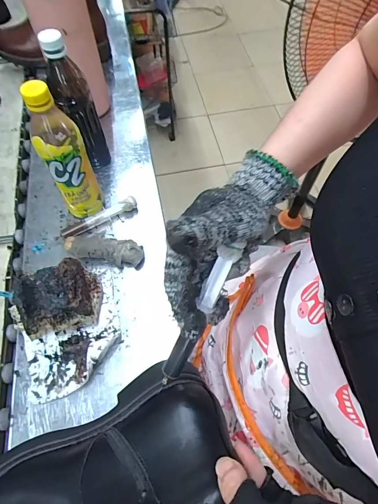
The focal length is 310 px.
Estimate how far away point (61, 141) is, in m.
0.414
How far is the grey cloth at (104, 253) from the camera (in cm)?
47.5
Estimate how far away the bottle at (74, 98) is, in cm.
50.1
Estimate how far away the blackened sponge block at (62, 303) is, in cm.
40.6
